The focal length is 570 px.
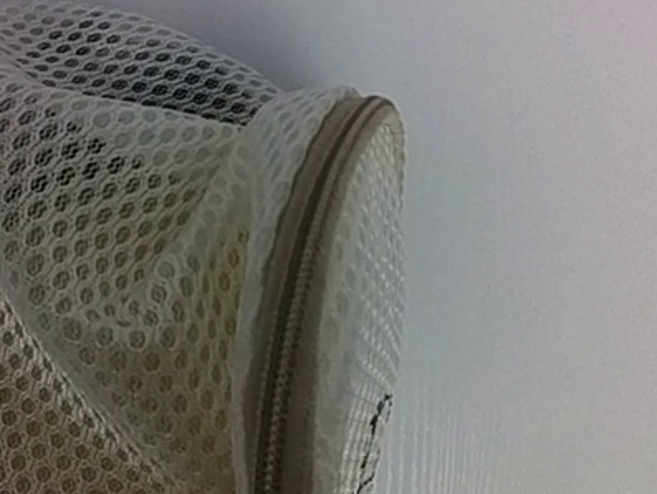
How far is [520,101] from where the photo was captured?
249mm

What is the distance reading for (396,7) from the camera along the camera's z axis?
0.739 feet

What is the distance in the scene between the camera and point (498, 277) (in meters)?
0.247

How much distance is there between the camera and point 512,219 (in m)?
0.249

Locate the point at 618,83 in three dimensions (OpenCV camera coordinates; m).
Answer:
(0.161, -0.088, 0.276)

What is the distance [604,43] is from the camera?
27.2cm

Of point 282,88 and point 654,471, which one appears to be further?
point 654,471

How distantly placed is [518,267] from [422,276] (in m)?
0.052

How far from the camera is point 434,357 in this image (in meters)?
0.236

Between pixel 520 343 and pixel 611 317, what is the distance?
0.066 meters

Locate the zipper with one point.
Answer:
[293, 347]

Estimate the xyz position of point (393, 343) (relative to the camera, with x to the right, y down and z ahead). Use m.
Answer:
(0.026, 0.039, 0.227)

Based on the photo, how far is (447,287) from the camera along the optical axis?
237 millimetres

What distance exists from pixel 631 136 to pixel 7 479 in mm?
326

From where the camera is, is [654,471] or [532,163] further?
[654,471]

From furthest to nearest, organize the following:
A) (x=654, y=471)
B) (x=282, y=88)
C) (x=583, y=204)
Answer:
(x=654, y=471)
(x=583, y=204)
(x=282, y=88)

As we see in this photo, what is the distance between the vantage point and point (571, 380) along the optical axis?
0.877 ft

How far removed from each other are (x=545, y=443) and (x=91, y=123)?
0.251 metres
